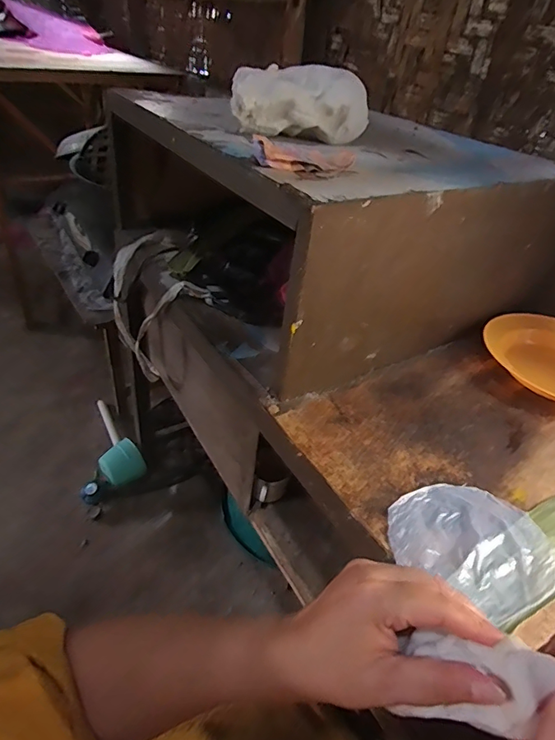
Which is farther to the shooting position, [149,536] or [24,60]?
[24,60]

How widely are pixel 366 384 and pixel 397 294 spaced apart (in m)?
0.123

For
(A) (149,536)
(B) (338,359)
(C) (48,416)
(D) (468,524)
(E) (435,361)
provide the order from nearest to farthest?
(D) (468,524) < (B) (338,359) < (E) (435,361) < (A) (149,536) < (C) (48,416)

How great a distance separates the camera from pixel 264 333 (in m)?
0.664

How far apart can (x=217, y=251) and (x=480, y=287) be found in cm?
44.9

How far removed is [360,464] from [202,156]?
0.403 meters

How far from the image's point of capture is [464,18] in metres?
0.919

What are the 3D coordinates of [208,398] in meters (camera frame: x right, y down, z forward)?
(-0.121, 0.051, 0.785)

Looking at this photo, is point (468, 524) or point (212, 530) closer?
point (468, 524)

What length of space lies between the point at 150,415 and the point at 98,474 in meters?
0.289

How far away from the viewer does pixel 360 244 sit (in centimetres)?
45.8

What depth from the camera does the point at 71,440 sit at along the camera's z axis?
4.639ft

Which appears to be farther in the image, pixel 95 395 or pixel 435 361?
pixel 95 395

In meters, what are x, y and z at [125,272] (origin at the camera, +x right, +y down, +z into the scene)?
(-0.285, -0.183, 0.841)

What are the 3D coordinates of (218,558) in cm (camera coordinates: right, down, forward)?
(-15.2, 48.9, 116.4)

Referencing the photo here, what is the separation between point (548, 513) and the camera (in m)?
0.459

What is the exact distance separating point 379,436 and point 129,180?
0.687 metres

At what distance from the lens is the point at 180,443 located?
1419 mm

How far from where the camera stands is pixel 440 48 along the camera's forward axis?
3.217 ft

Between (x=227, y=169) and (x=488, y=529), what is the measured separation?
0.459m

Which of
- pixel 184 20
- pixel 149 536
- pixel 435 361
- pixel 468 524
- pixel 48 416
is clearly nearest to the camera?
pixel 468 524

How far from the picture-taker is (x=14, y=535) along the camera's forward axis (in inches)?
44.08

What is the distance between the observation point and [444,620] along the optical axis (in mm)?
235
